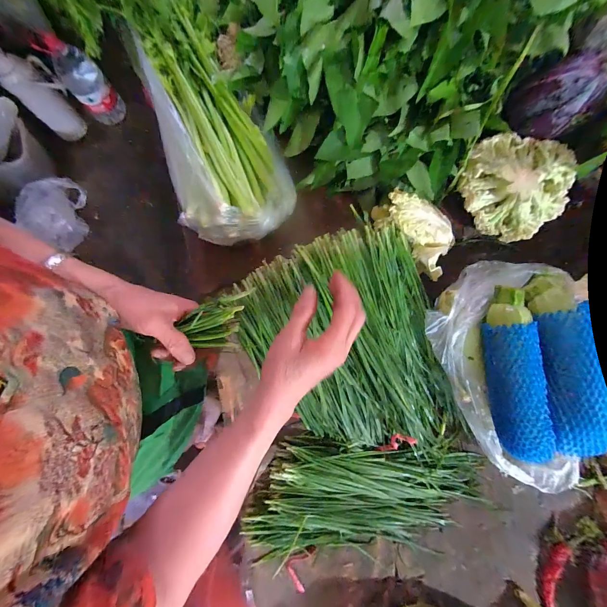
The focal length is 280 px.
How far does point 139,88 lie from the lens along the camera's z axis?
1320 mm

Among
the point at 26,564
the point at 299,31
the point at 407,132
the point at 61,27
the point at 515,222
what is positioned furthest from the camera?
the point at 61,27

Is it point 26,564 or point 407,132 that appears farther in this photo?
point 407,132

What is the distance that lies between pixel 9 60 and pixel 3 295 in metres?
1.651

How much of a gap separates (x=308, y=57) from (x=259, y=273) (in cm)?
27.3

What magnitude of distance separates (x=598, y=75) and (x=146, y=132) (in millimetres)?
1731

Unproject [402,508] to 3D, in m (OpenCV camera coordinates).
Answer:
(0.146, 0.301, 0.410)

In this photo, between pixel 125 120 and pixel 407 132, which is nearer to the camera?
pixel 407 132

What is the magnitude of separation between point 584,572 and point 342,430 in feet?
1.398

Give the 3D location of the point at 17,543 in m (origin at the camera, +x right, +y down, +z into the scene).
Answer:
(-0.158, 0.132, 0.153)

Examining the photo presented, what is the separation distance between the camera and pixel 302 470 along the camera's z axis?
1.245 ft

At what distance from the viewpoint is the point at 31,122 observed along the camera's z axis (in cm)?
127.9

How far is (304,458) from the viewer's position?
38.9cm

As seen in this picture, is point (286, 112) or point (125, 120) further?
point (125, 120)

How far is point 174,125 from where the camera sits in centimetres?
37.3

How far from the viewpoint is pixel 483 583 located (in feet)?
1.388

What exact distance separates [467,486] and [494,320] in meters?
0.264

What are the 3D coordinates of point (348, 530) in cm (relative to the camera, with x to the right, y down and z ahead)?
(6.5, 32.4, 39.8)

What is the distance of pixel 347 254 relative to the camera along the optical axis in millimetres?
386

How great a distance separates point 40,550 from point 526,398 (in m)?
0.477

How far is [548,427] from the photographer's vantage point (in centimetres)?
33.9

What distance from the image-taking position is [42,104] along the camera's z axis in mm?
1257

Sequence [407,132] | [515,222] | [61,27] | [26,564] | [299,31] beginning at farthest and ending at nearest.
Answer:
1. [61,27]
2. [515,222]
3. [407,132]
4. [299,31]
5. [26,564]
